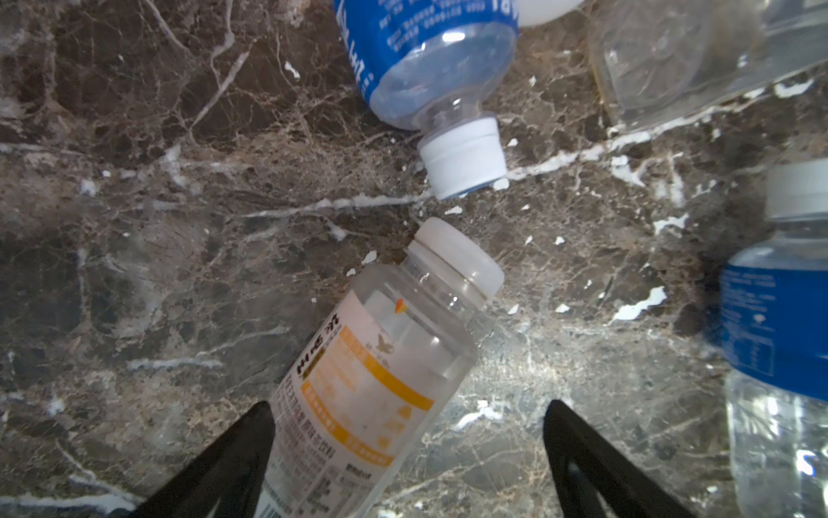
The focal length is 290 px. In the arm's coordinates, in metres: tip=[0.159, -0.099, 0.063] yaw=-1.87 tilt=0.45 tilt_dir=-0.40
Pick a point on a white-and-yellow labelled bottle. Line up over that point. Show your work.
White-and-yellow labelled bottle: at (372, 372)
Spot straight below the gripper: (403, 416)
Offset right in the picture ≈ -0.010 m
Offset up in the picture ≈ 0.014 m
Picture right, in the arm's axes = (cos(yaw), sin(yaw)) = (cos(-1.87), sin(-1.87)) = (-0.295, -0.956)
Picture up, in the arm's axes = (-sin(yaw), cos(yaw)) = (0.956, -0.295)
Move = offset right × picture right + offset up × picture up = -0.010 × (-0.295, -0.956) + 0.014 × (0.956, -0.295) = (0.016, 0.005) m
New position = tip + move = (0.159, -0.099) + (0.016, 0.005) = (0.175, -0.094) m
Distance to move = √(0.016² + 0.005²) = 0.017 m
Lined up before moving (within 0.02 m)? 0.017 < 0.02, so yes
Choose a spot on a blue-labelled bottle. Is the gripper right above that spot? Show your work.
Blue-labelled bottle: at (430, 58)
Spot straight below the gripper: (403, 416)
Offset right in the picture ≈ 0.009 m
Offset up in the picture ≈ 0.107 m
Picture right, in the arm's axes = (cos(yaw), sin(yaw)) = (cos(-1.87), sin(-1.87)) = (-0.295, -0.956)
Picture up, in the arm's axes = (-sin(yaw), cos(yaw)) = (0.956, -0.295)
Move = offset right × picture right + offset up × picture up = 0.009 × (-0.295, -0.956) + 0.107 × (0.956, -0.295) = (0.100, -0.040) m
New position = tip + move = (0.159, -0.099) + (0.100, -0.040) = (0.259, -0.139) m
Distance to move = √(0.100² + (-0.040)²) = 0.108 m
Lined up (within 0.02 m)? 0.108 ≥ 0.02, so no
